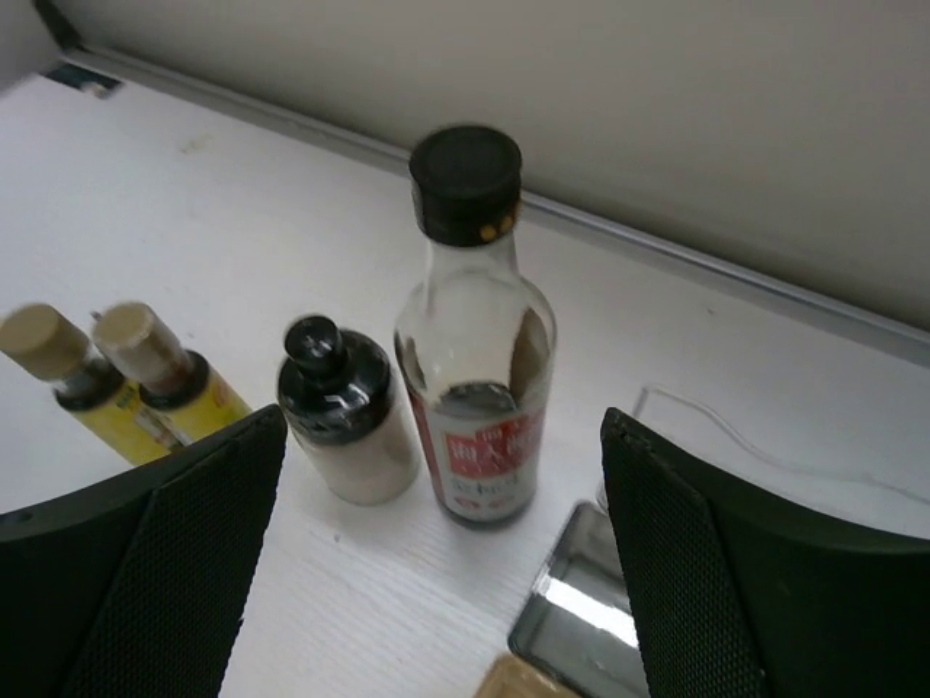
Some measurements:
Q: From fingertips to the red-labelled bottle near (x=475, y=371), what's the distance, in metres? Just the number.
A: 0.061
